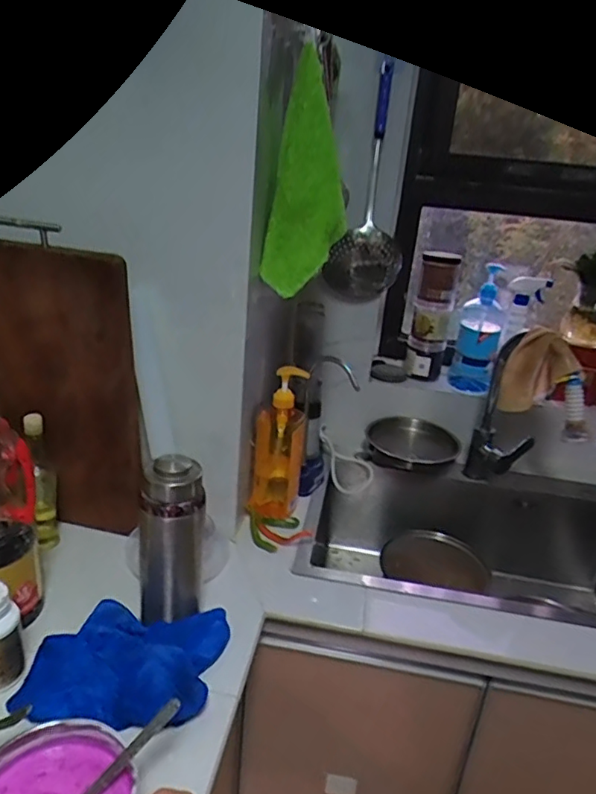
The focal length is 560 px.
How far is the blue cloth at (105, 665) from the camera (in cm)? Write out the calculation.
Edges: (7, 710), (226, 615)
Actual span ~ 28.1 cm
Apparent span = sqrt((226 - 7)**2 + (710 - 615)**2) = 239 px
Distance from the camera = focal length * actual span / apparent span = 560 * 28.1 / 239 = 65.8 cm
